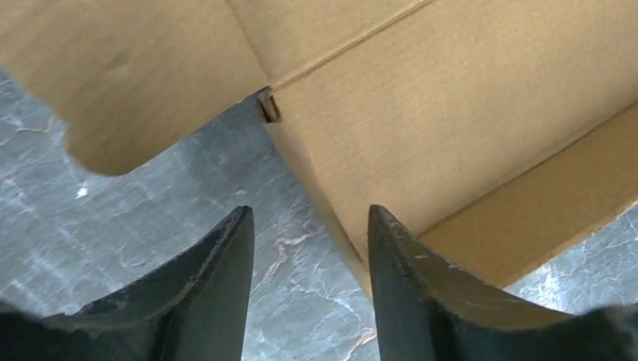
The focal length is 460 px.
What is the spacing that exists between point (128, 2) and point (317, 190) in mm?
117

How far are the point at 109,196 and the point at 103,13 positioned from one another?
105 mm

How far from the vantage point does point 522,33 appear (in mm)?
187

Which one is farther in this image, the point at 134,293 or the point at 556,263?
the point at 556,263

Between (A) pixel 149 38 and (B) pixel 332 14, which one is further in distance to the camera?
(B) pixel 332 14

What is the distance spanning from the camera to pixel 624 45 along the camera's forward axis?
20.1cm

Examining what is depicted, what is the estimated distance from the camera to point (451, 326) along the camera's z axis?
0.06 m

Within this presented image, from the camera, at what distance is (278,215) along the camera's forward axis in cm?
19.2

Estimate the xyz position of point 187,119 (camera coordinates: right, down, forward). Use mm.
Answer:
(-30, -14, 104)

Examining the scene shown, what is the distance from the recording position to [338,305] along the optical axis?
0.21 meters

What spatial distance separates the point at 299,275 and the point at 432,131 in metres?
0.08

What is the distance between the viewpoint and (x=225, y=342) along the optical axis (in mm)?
95

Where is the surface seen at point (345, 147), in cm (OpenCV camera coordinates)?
(1.1, -1.4, 18.7)

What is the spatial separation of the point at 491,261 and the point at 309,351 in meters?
0.09

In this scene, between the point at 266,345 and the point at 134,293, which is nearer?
the point at 134,293

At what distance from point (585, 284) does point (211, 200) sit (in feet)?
0.65

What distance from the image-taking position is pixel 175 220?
7.19 inches

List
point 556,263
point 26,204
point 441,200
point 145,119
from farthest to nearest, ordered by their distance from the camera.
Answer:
point 556,263 > point 441,200 > point 26,204 > point 145,119

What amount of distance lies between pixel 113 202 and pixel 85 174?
0.048ft

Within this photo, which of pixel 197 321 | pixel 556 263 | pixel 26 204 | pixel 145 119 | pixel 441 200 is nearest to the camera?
pixel 197 321

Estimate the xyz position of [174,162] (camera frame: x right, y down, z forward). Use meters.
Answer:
(-0.055, -0.007, 0.175)

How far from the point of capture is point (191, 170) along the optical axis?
17.8 cm

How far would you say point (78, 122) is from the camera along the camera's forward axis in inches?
3.44
